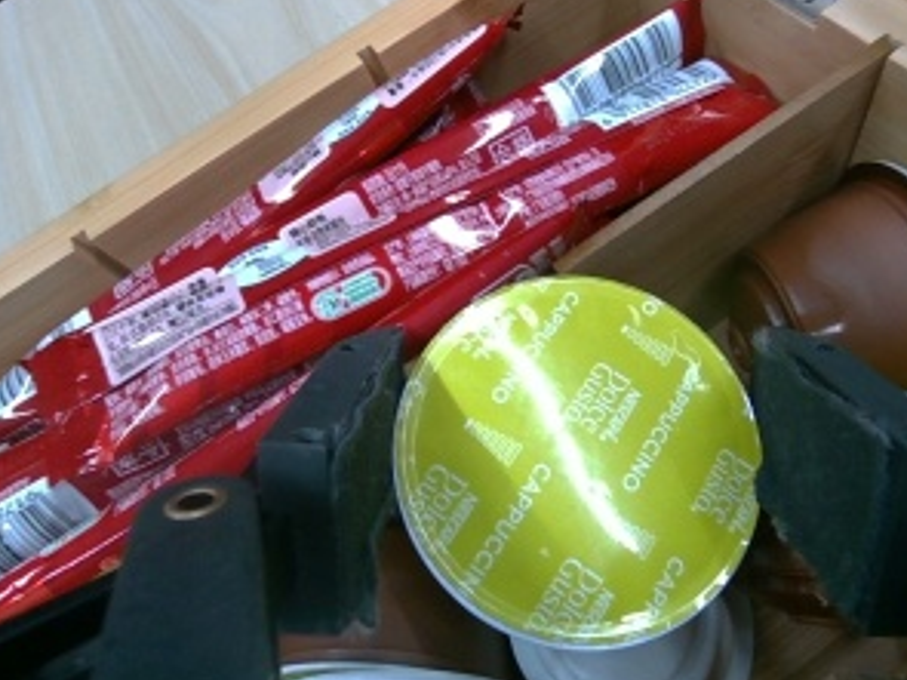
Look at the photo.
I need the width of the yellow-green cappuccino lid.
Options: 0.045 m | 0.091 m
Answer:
0.045 m
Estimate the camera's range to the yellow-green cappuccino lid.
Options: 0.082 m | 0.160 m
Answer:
0.082 m
